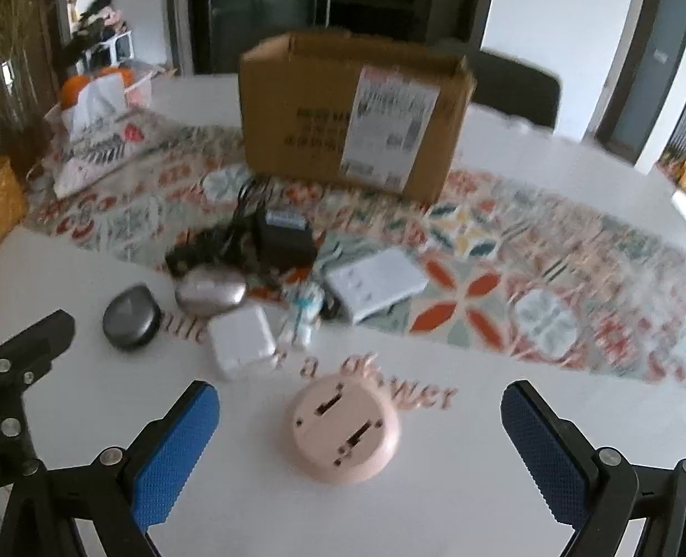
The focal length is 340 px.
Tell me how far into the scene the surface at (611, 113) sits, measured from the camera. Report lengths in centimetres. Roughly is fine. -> 245
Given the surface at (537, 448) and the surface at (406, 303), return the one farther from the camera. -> surface at (406, 303)
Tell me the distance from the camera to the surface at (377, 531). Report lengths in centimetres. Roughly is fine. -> 17
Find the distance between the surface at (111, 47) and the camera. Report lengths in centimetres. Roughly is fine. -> 124
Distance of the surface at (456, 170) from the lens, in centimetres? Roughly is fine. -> 44
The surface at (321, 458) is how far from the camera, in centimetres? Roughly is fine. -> 18
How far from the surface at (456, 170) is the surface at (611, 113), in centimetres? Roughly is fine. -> 369
